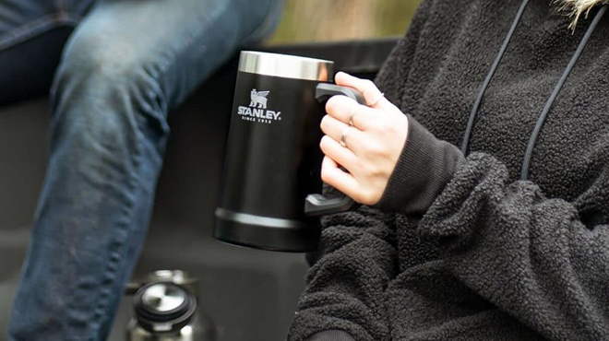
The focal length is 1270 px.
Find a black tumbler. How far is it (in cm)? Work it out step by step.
Position in the image: (277, 153)
Endpoints: (268, 249), (288, 55)
Apparent size = sqrt((288 - 268)^2 + (249 - 55)^2) = 195 px
Actual size ≈ 16.2 cm
Depth = focal length * actual size / apparent size = 1270 * 16.2 / 195 = 105.5 cm
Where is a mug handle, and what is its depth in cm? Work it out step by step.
Position in the image: (318, 199)
Endpoints: (325, 214), (337, 86)
Apparent size = sqrt((337 - 325)^2 + (214 - 86)^2) = 129 px
Actual size ≈ 10.6 cm
Depth = focal length * actual size / apparent size = 1270 * 10.6 / 129 = 104.4 cm
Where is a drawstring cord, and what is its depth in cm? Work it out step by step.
Position in the image: (555, 93)
Endpoints: (520, 178), (605, 5)
Apparent size = sqrt((605 - 520)^2 + (178 - 5)^2) = 193 px
Actual size ≈ 17.5 cm
Depth = focal length * actual size / apparent size = 1270 * 17.5 / 193 = 115.2 cm
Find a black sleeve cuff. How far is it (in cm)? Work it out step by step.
Position in the image: (420, 172)
Endpoints: (398, 212), (437, 139)
Apparent size = sqrt((437 - 398)^2 + (212 - 139)^2) = 83 px
Actual size ≈ 7.0 cm
Depth = focal length * actual size / apparent size = 1270 * 7.0 / 83 = 107.1 cm
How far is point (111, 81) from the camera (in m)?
1.234
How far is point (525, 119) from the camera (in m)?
1.160
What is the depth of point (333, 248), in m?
1.244
